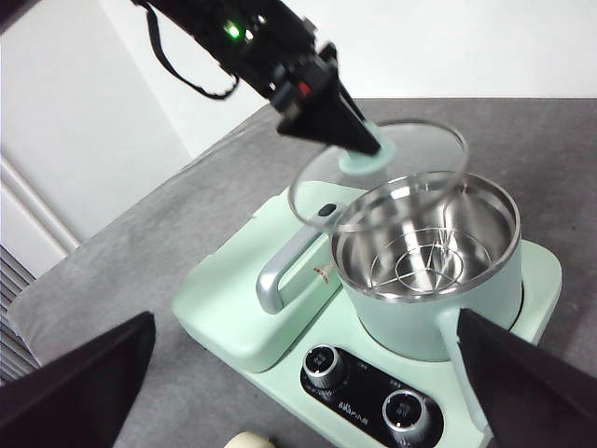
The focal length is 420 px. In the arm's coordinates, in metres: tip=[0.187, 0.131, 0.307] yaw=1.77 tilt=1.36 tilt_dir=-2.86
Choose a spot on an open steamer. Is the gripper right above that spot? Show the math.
Open steamer: pixel (427, 266)
Going straight down, the gripper lands: below the image
Error right in the image ~ 0.046 m
Error up in the image ~ 0.198 m
Image right, in the arm's axes = (cos(yaw), sin(yaw)) = (cos(1.77), sin(1.77)) = (-0.198, 0.980)
Image up, in the arm's axes = (-sin(yaw), cos(yaw)) = (-0.980, -0.198)
Move = error right * image right + error up * image up = 0.046 * (-0.198, 0.980) + 0.198 * (-0.980, -0.198) = (-0.203, 0.006) m
Target = tip + move = (0.187, 0.131) + (-0.203, 0.006) = (-0.016, 0.137) m
Length of the move = sqrt((-0.203)**2 + 0.006**2) = 0.203 m
Lined up (within 0.02 m)? 0.203 >= 0.02, so no
